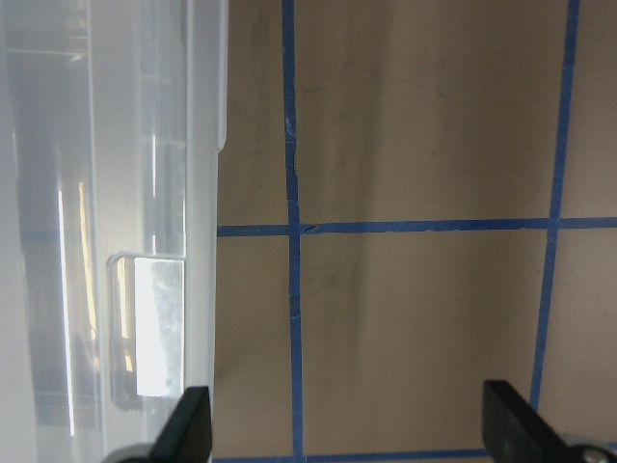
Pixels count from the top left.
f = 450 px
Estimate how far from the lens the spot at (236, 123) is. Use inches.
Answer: I'd estimate 14.9 in.
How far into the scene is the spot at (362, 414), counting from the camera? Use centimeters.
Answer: It's about 44.1 cm away.
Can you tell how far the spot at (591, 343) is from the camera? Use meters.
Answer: Approximately 0.435 m.
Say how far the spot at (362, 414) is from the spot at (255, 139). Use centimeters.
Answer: 28.5 cm or so.
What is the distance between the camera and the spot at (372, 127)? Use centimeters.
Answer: 38.4 cm.
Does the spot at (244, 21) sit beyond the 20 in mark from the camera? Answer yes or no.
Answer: no
